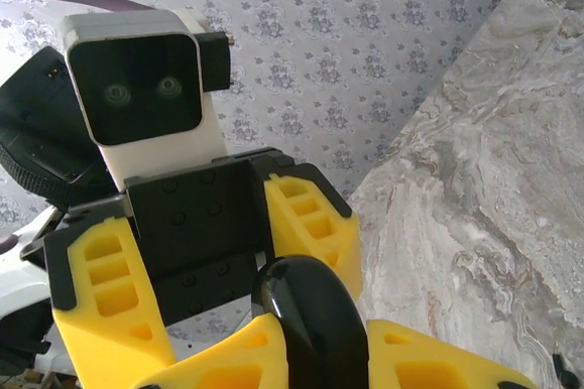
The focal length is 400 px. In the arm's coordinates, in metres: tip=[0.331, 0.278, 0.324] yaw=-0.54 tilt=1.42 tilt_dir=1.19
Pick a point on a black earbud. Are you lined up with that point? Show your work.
Black earbud: at (568, 379)
Spot straight below the gripper: (328, 339)
Error right in the picture ≈ -0.040 m (measured in the arm's xy plane; from this camera angle, the point appears right of the landing spot)
Error up in the picture ≈ 0.101 m (measured in the arm's xy plane; from this camera angle, the point appears below the landing spot)
Picture right, in the arm's axes = (cos(yaw), sin(yaw)) = (cos(-0.54), sin(-0.54)) = (0.858, -0.514)
Picture up, in the arm's axes = (-sin(yaw), cos(yaw)) = (0.514, 0.858)
Move = error right × picture right + error up × picture up = -0.040 × (0.858, -0.514) + 0.101 × (0.514, 0.858) = (0.018, 0.107) m
Goal = tip + move = (0.331, 0.278) + (0.018, 0.107) = (0.349, 0.385) m
Distance to move = √(0.018² + 0.107²) = 0.109 m
Lined up (within 0.02 m)? 0.109 ≥ 0.02, so no
